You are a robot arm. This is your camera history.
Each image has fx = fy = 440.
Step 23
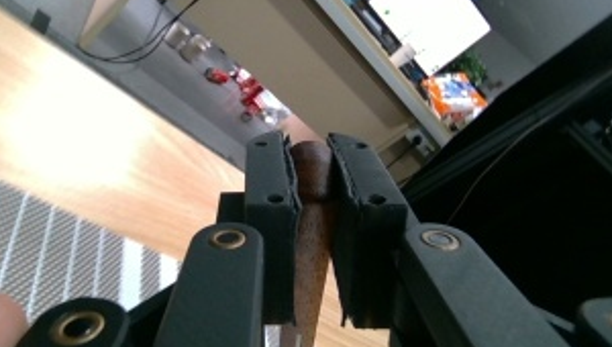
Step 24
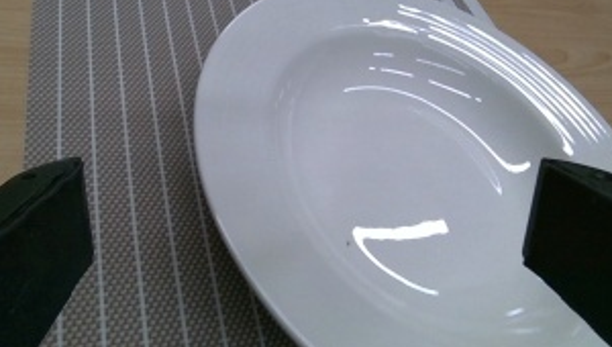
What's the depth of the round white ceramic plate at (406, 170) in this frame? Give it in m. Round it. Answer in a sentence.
The round white ceramic plate at (406, 170) appears at a camera distance of 0.21 meters.

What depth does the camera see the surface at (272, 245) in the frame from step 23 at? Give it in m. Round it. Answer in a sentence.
From the lens, the surface at (272, 245) in the frame from step 23 is about 0.08 meters away.

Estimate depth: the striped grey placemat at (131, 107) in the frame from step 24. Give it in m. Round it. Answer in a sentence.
The striped grey placemat at (131, 107) in the frame from step 24 is at a depth of 0.19 meters.

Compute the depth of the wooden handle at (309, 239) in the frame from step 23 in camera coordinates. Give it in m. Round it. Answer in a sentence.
The wooden handle at (309, 239) in the frame from step 23 sits 0.10 meters from the camera.

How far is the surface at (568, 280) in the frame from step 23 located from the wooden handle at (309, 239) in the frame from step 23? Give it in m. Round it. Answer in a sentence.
The distance of the surface at (568, 280) in the frame from step 23 from the wooden handle at (309, 239) in the frame from step 23 is about 1.39 meters.

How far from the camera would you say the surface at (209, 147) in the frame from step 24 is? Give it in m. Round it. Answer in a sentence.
The surface at (209, 147) in the frame from step 24 sits 0.15 meters from the camera.

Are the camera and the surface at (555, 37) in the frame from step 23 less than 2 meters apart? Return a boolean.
false

